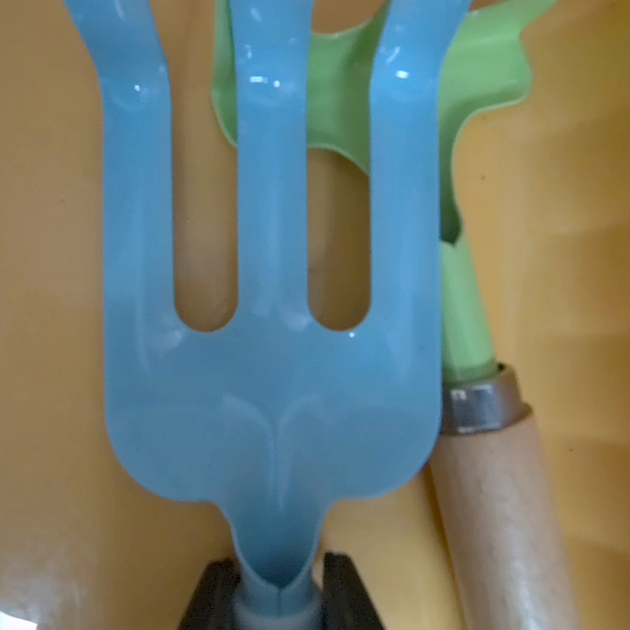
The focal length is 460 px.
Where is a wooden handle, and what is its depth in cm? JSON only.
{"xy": [490, 474], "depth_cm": 8.8}
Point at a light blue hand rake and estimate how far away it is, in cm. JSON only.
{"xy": [273, 417], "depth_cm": 8.5}
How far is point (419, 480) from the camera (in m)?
0.105
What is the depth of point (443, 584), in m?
0.107
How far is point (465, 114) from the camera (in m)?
0.095
